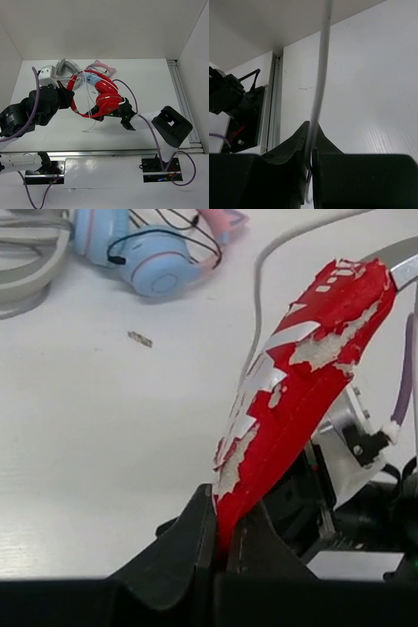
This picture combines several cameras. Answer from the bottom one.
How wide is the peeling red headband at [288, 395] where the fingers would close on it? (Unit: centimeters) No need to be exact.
2 centimeters
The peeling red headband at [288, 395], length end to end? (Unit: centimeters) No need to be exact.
6 centimeters
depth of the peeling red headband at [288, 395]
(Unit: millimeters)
104 millimeters
